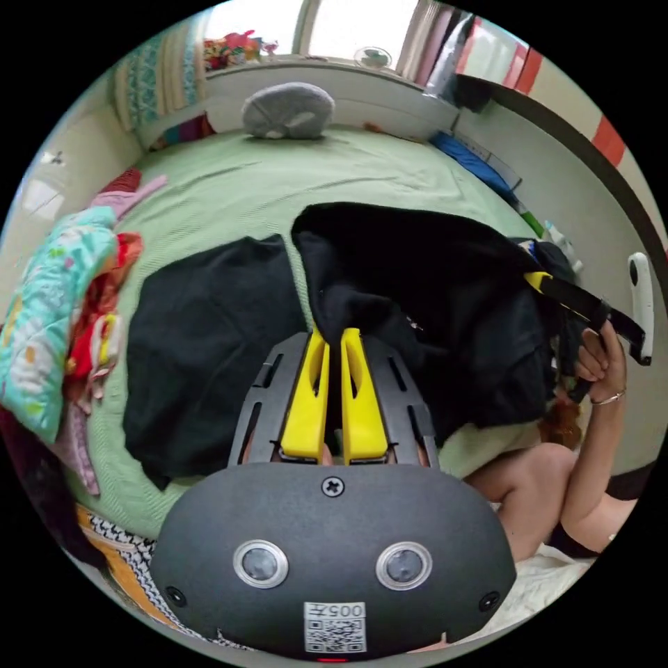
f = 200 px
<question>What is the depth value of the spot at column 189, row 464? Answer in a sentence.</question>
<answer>Its depth is about 184 mm.</answer>
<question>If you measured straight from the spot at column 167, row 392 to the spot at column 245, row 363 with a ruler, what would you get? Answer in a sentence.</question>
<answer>That's roughly 122 mm.</answer>
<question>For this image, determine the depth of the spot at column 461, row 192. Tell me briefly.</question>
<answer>Approximately 582 mm.</answer>
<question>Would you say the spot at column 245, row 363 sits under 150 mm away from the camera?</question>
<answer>No</answer>
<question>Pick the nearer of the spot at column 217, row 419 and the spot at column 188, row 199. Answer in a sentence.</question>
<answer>Pretty sure it's the spot at column 217, row 419.</answer>
